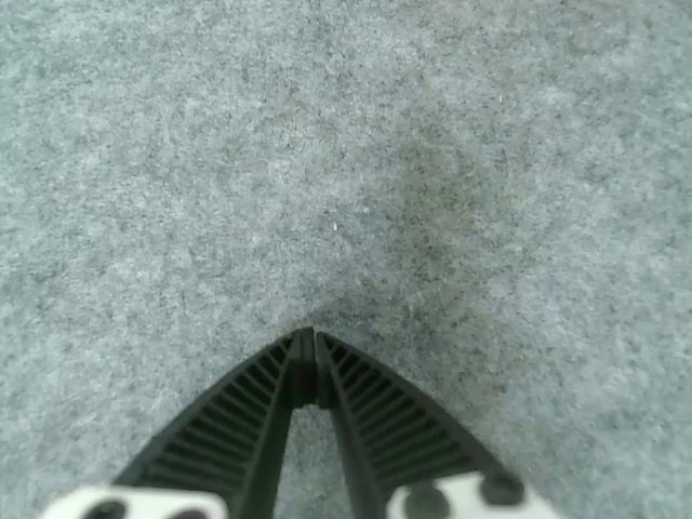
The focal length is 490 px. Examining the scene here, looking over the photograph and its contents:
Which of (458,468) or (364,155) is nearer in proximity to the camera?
(458,468)

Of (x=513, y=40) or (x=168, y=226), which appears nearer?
(x=168, y=226)

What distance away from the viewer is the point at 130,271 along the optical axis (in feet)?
0.526

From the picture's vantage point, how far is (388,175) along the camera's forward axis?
0.176 m

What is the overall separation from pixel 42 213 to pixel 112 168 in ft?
0.089

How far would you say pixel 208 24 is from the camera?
0.622ft

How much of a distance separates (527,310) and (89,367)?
14.1 centimetres

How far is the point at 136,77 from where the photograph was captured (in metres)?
0.181

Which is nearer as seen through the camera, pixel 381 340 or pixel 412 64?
pixel 381 340

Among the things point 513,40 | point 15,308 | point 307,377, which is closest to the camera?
point 307,377

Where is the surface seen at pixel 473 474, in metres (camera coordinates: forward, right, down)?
(0.076, 0.020, 0.033)

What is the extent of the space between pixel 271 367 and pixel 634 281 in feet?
0.428

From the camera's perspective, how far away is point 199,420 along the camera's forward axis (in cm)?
9.2

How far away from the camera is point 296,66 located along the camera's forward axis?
0.186 m

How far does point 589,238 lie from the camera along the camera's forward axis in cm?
17.3

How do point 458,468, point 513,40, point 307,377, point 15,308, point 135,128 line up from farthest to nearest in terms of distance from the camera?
point 513,40 → point 135,128 → point 15,308 → point 307,377 → point 458,468

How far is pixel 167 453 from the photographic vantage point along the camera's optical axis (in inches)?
3.28

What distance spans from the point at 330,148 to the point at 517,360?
9.7 cm

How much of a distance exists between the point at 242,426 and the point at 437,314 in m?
0.087

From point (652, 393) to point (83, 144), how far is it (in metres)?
0.210

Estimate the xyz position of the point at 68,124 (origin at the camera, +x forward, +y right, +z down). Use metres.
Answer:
(0.174, -0.098, -0.048)

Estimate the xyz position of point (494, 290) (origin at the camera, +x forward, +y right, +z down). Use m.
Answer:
(0.166, 0.051, 0.010)

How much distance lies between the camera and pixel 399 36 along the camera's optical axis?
0.634 ft
